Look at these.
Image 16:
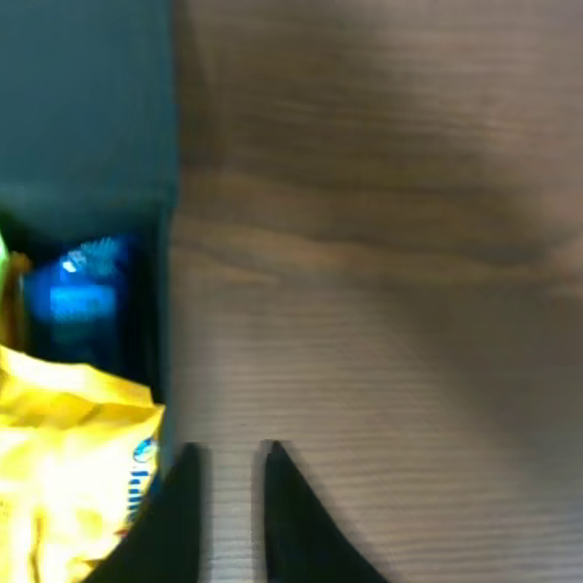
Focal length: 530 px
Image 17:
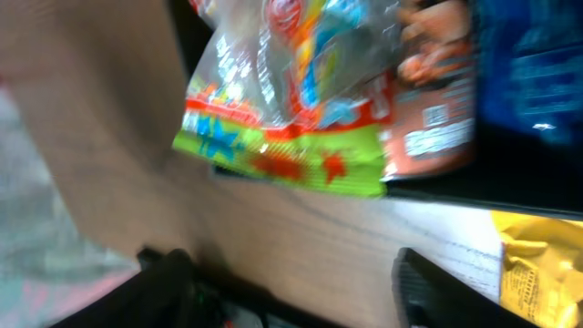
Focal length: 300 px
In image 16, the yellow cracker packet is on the left.
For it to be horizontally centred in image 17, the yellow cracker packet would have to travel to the left.
